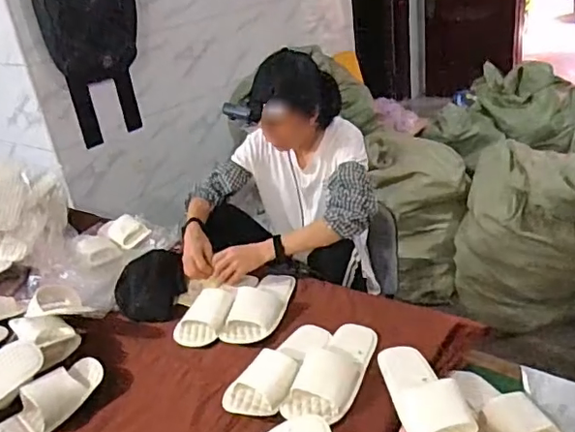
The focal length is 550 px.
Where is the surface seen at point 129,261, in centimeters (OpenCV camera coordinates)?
(-42.5, 12.1, 147.8)

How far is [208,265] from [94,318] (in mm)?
291

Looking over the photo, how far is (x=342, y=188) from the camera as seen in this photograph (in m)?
1.370

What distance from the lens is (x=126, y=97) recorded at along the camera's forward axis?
106.61 inches

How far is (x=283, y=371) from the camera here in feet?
3.358

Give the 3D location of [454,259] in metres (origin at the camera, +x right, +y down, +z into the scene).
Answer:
(0.716, 0.185, 2.362)

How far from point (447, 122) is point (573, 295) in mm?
1093

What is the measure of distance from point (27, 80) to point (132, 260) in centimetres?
128.2

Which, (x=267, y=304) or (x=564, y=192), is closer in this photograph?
(x=267, y=304)

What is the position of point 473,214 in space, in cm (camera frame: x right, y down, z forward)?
(76.6, -0.6, 226.5)

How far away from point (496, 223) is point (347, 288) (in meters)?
1.078

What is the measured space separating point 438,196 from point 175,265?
1.364 meters

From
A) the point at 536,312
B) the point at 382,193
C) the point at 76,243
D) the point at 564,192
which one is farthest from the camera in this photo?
the point at 382,193

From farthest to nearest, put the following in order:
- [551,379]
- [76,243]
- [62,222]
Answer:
1. [62,222]
2. [76,243]
3. [551,379]

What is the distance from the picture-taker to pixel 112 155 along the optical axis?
8.969 ft

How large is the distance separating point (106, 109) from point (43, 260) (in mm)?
1419

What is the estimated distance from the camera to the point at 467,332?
3.819ft

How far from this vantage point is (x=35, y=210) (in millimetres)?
1556

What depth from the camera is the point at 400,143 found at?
253.3 centimetres

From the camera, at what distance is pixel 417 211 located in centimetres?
240.6

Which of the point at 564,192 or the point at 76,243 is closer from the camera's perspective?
the point at 76,243

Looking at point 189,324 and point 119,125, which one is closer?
point 189,324

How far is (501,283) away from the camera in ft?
7.255
